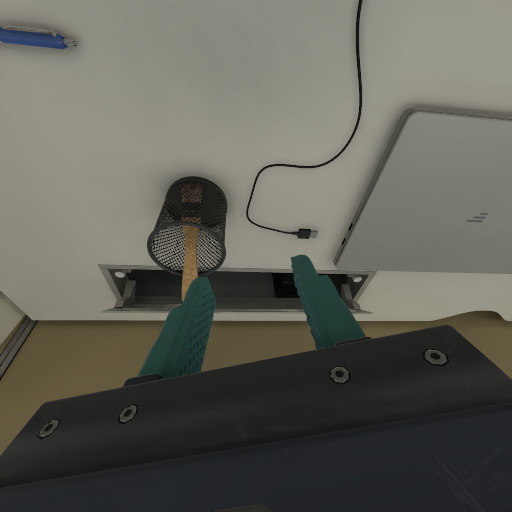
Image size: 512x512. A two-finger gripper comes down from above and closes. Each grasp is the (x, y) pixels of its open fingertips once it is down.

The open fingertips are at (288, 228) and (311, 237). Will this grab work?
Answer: No

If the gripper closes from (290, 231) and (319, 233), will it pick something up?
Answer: No

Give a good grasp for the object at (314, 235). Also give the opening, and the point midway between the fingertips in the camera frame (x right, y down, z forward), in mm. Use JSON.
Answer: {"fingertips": [[298, 242], [302, 222]], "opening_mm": 41, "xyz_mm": [68, -36, 375]}

